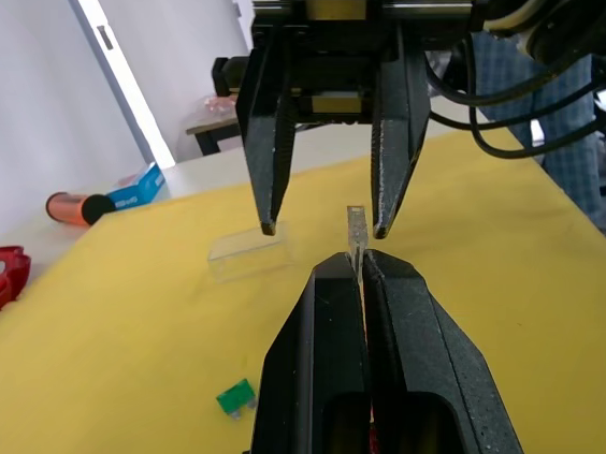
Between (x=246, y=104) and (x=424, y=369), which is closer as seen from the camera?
(x=424, y=369)

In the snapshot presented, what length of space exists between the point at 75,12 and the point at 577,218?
1.223 metres

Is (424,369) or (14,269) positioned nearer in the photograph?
(424,369)

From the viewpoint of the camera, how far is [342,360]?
0.062 m

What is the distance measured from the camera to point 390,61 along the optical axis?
5.37 inches

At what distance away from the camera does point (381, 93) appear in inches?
5.12

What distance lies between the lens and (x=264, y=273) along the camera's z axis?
12.98 inches

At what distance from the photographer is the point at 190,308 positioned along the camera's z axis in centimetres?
31.8

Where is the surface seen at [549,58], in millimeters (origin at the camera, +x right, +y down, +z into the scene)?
(156, -107, 260)

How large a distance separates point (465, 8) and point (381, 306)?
106mm

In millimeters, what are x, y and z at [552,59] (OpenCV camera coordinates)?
(158, -106, 260)

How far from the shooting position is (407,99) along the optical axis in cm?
13.0

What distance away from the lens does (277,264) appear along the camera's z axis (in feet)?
1.099

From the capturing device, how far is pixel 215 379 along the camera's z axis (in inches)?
9.55

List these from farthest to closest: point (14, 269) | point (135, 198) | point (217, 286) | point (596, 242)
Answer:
1. point (135, 198)
2. point (14, 269)
3. point (217, 286)
4. point (596, 242)

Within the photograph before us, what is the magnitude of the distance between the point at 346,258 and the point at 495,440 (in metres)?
0.046

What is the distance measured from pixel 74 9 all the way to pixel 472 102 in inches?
47.14

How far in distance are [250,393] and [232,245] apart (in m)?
0.146

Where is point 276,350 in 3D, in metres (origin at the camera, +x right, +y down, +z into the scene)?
(-0.004, 0.020, 0.069)

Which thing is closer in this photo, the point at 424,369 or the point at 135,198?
the point at 424,369

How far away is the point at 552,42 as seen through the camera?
24.8cm

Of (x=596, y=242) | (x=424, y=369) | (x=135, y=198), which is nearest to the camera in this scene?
(x=424, y=369)

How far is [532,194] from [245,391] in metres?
0.245
